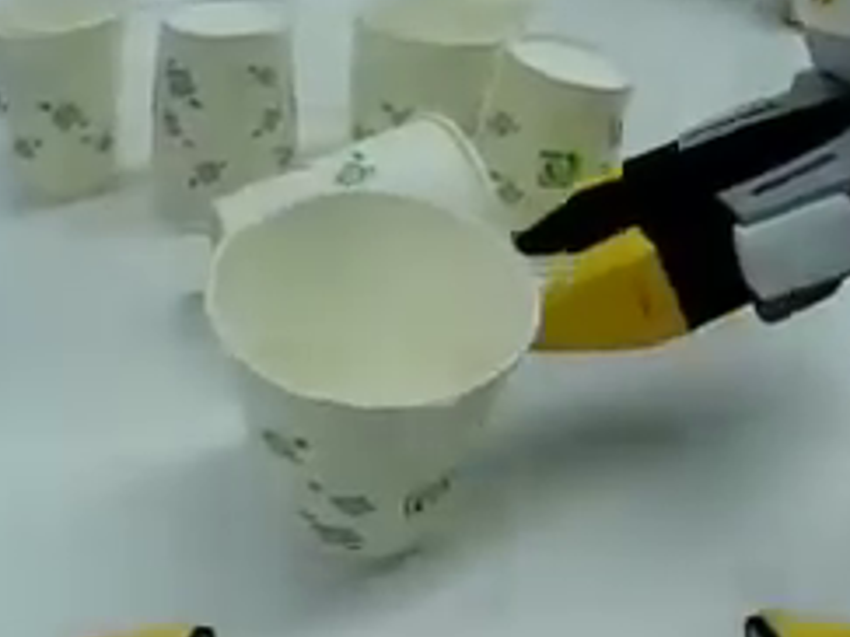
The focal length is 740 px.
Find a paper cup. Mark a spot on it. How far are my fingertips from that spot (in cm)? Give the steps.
Where the fingertips would meet: at (458, 570), depth ≈ 12.4 cm
Paper cup: at (372, 320), depth ≈ 19.9 cm
Ahead = object depth − fingertip depth = 19.9 − 12.4 = 7.5 cm
Right of the fingertips ≈ -2.5 cm
Down from the fingertips ≈ -4.1 cm
Straight-line distance = √(ahead² + right² + down²) = √(7.5² + (-2.5)² + (-4.1)²) = 8.9 cm
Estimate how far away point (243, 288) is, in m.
0.169
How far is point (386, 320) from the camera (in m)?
0.200
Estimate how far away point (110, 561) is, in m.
0.182
